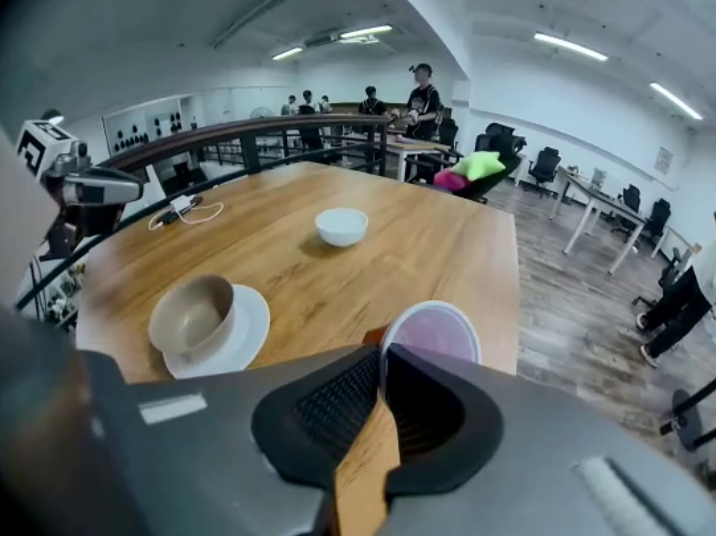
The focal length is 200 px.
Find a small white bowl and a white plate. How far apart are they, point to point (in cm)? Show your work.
Small white bowl: at (339, 226), depth: about 40.5 cm
White plate: at (250, 324), depth: about 21.8 cm
Gap in the image plane: about 16.4 cm
Depth gap = 40.5 - 21.8 = 18.7 cm
Distance = sqrt(gap in the image plane^2 + depth gap^2) = sqrt(16.4^2 + 18.7^2) = 24.9 cm
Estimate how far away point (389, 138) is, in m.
2.14
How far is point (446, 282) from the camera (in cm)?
32.4
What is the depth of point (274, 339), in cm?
21.3
